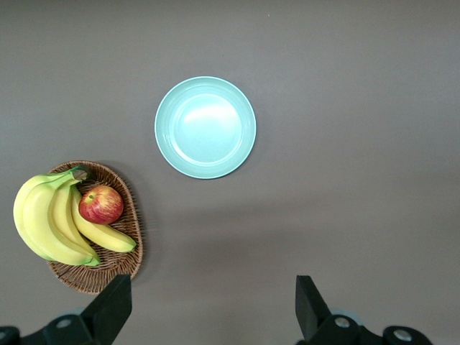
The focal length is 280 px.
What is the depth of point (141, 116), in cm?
56.6
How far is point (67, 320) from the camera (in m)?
0.103
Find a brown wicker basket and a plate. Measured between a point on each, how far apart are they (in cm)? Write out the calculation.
Brown wicker basket: at (87, 279), depth ≈ 59.2 cm
Plate: at (205, 118), depth ≈ 56.0 cm
Offset across the image ≈ 42.4 cm
Depth offset = 59.2 − 56.0 = 3.2 cm
Straight-line distance = √(offset across the image² + depth offset²) = √(42.4² + 3.2²) = 42.5 cm
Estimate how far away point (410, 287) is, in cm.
59.7
